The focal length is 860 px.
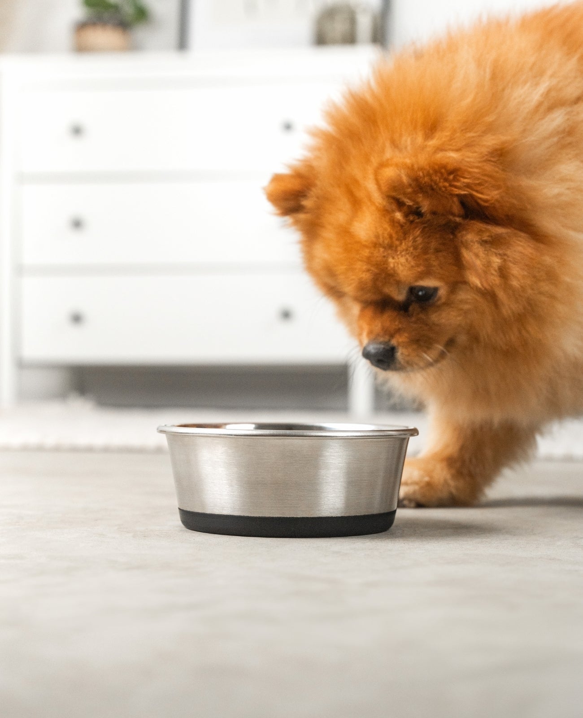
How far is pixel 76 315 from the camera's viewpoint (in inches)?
140

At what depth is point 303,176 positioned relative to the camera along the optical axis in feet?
4.23

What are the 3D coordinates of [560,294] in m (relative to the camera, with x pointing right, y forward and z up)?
(0.35, 1.13, 0.08)

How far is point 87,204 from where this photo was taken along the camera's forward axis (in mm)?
3561

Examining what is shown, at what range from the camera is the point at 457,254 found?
1.13 m

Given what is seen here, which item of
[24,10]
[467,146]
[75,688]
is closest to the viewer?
[75,688]

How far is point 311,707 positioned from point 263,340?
2.99m

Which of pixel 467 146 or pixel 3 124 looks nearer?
pixel 467 146

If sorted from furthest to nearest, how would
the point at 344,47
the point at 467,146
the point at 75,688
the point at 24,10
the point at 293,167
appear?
the point at 24,10 > the point at 344,47 > the point at 293,167 > the point at 467,146 > the point at 75,688

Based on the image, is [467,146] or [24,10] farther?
[24,10]

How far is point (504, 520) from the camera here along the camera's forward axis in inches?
48.4

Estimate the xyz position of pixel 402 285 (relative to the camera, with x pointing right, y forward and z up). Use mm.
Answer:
(145, 1128, 96)

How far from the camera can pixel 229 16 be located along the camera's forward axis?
391 cm

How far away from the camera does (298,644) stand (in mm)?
626

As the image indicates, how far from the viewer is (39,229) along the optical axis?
3.57 metres

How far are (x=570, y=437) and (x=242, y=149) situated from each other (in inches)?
69.4

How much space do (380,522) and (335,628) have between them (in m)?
0.42

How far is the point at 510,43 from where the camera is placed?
3.88 ft

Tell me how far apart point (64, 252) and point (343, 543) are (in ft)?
9.28

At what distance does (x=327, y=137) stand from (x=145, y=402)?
10.0 ft

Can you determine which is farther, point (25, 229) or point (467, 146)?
point (25, 229)

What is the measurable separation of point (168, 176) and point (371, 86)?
2.41 metres

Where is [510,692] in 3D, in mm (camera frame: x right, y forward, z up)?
(138, 544, -210)
